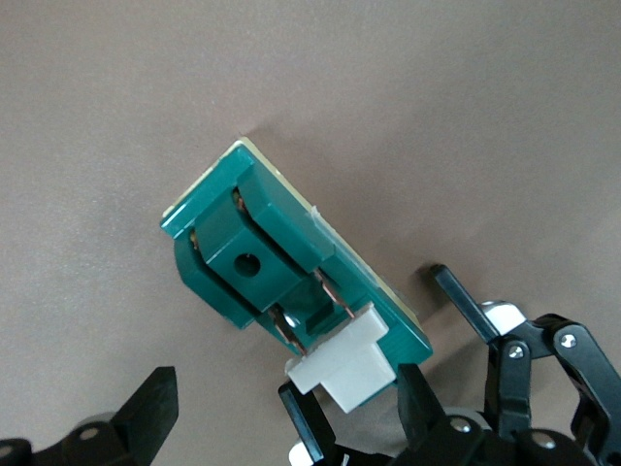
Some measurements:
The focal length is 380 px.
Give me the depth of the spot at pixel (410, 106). 15.3 centimetres
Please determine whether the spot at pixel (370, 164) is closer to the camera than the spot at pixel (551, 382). Yes
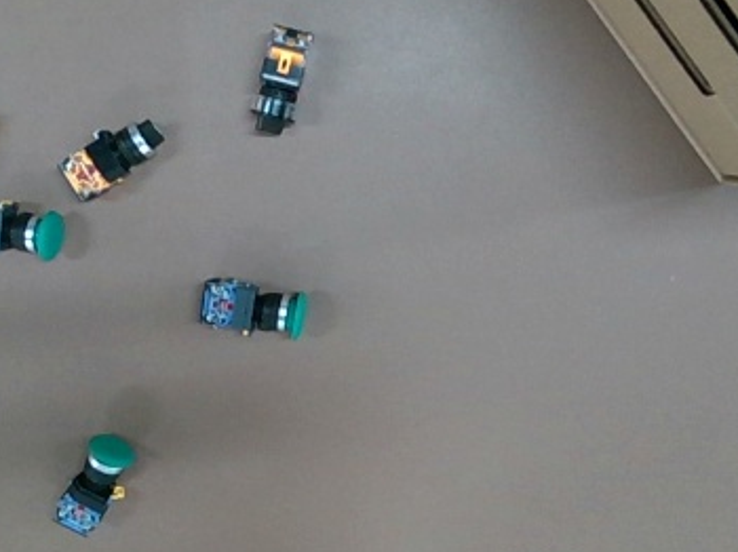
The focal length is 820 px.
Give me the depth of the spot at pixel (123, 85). 61.4 centimetres
